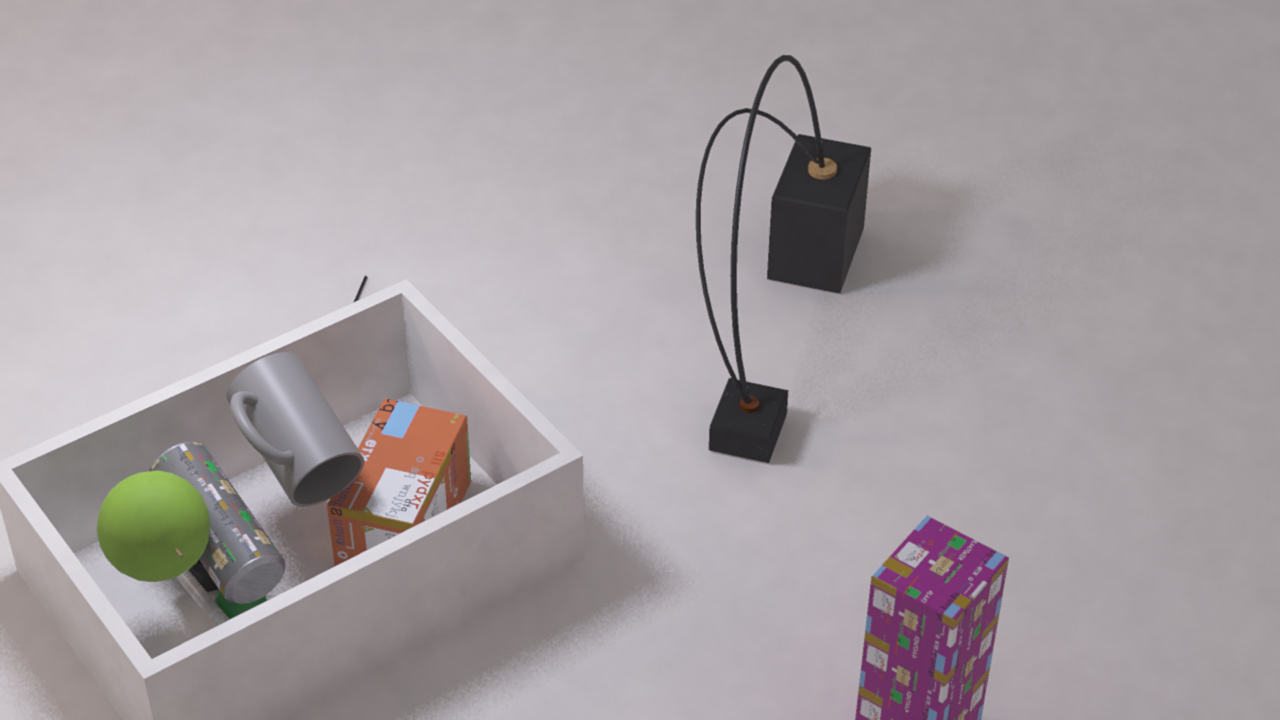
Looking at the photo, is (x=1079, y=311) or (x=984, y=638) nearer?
(x=984, y=638)

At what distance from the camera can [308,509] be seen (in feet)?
6.184

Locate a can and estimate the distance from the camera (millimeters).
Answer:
(231, 527), 1736 millimeters

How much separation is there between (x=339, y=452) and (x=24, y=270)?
531 millimetres

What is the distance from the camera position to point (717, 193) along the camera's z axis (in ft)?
7.225

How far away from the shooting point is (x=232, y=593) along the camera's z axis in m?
1.726

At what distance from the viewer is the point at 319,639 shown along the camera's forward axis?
1698 millimetres

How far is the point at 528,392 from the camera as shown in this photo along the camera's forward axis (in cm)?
199.4

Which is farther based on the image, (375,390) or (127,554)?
(375,390)

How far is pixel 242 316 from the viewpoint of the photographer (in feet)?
6.778

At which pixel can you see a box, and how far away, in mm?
[401, 477], 1803 mm

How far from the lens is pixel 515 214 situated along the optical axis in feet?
7.141

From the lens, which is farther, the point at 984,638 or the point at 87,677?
the point at 87,677

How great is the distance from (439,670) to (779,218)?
1.799 ft

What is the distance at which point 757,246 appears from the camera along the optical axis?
7.033ft

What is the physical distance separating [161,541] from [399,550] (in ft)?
0.575

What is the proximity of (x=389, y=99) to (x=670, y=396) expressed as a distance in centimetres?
52.0

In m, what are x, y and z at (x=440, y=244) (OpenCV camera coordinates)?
(-0.189, -0.109, 2.143)

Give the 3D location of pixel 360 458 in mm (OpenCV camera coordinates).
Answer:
(-217, 77, 1762)
